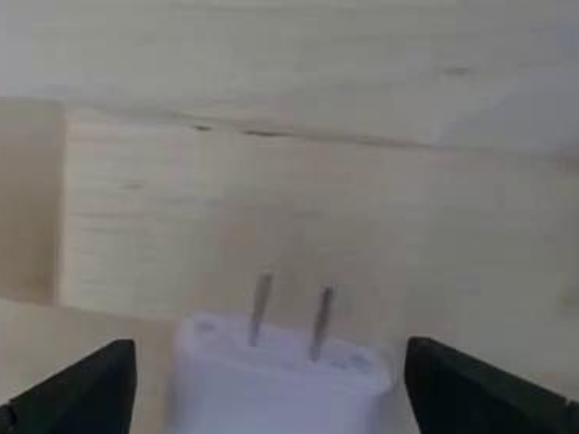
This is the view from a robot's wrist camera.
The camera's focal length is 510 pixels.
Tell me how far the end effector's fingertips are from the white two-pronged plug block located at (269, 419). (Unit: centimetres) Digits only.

1.2

